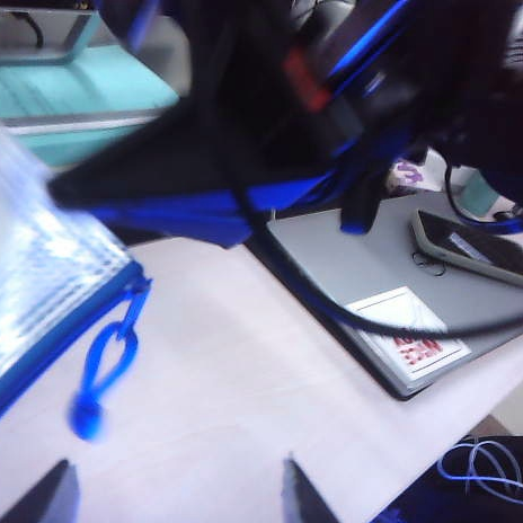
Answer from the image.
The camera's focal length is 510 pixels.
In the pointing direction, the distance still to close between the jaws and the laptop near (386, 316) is 351mm.
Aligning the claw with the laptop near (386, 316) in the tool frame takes 160mm to the right and 199mm down.
